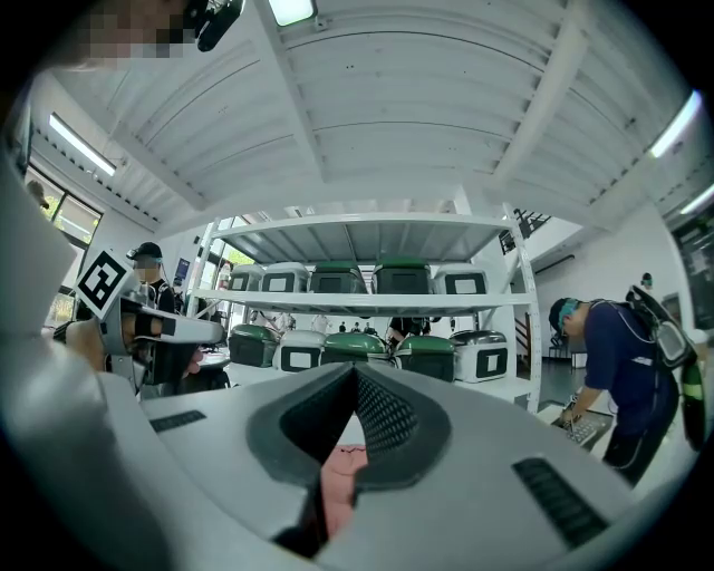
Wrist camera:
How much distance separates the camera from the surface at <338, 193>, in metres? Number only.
1.62
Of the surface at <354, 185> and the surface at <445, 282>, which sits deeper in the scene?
surface at <354, 185>
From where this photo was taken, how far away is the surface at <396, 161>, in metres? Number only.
1.47
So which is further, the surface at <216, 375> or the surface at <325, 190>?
surface at <325, 190>
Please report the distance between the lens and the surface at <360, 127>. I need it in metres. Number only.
1.16
